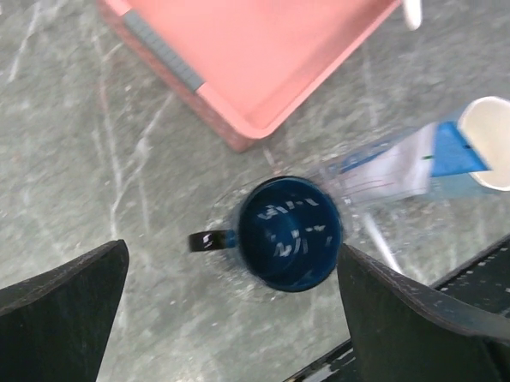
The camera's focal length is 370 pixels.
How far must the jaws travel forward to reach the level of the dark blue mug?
0.124 m.
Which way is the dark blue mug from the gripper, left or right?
Right.
